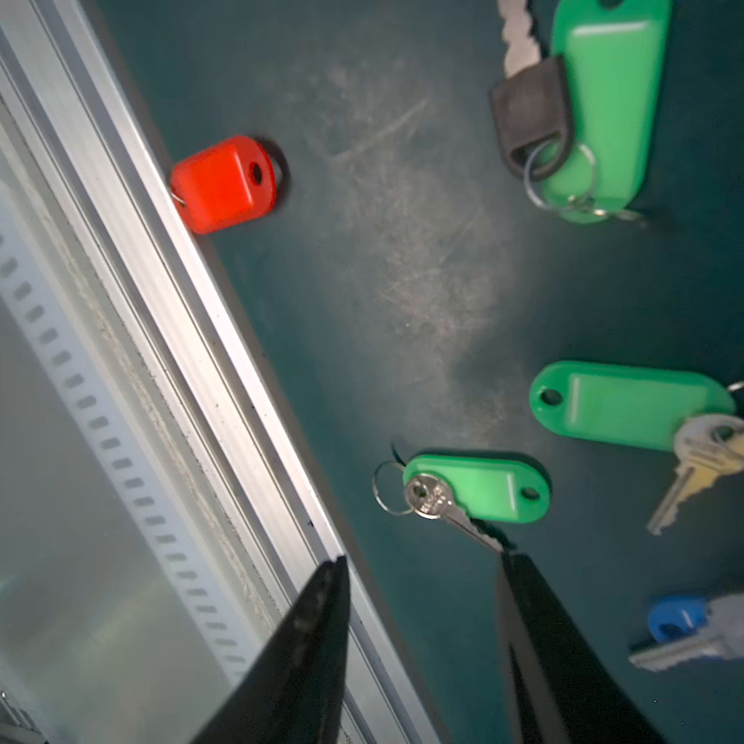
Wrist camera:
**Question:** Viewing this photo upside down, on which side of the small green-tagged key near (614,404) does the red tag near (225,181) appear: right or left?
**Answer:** Right.

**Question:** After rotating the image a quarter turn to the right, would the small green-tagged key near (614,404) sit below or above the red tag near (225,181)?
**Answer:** Below.

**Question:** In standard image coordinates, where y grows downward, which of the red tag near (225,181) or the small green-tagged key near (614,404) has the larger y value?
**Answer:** The small green-tagged key.

